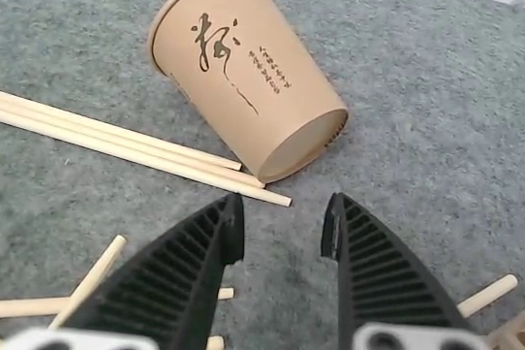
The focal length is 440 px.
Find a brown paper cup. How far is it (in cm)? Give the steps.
Location: (222, 39)
Edge pixels: (196, 107), (299, 39)
Apparent size = sqrt((299 - 196)^2 + (107 - 39)^2) = 123 px
Actual size ≈ 5.9 cm
Distance = focal length * actual size / apparent size = 440 * 5.9 / 123 = 21.1 cm
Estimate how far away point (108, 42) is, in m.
0.268
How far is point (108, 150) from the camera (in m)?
0.214
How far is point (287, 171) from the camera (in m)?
0.219
